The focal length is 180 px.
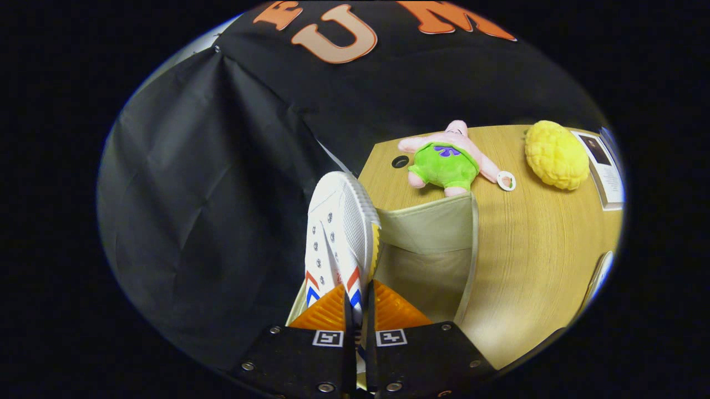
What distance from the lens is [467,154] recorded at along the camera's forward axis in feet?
1.005

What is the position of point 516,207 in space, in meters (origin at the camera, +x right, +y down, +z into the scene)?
(0.316, 0.002, 0.267)

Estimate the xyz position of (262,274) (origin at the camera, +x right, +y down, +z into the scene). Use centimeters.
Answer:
(-44.5, 35.2, 69.2)

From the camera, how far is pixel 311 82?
0.635 m

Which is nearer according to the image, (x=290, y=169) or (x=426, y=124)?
(x=426, y=124)

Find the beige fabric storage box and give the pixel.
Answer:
(438, 228)

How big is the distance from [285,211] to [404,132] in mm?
714

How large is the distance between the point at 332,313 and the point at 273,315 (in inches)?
35.31

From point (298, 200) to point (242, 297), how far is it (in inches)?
24.74

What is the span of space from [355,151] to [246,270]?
35.58 inches

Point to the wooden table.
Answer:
(532, 249)

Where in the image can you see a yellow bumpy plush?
(556, 155)

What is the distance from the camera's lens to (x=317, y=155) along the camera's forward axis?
37.38 inches

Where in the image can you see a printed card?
[604,165]

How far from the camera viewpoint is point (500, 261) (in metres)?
0.236

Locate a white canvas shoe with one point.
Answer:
(338, 228)

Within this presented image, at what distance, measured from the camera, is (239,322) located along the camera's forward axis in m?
0.529

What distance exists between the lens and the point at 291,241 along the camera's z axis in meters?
0.837

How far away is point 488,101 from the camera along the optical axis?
416 millimetres

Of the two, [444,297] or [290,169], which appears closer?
[444,297]

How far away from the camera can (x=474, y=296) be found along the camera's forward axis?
0.744 feet

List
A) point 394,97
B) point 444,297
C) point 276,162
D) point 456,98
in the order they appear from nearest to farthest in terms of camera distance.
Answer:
1. point 444,297
2. point 456,98
3. point 394,97
4. point 276,162
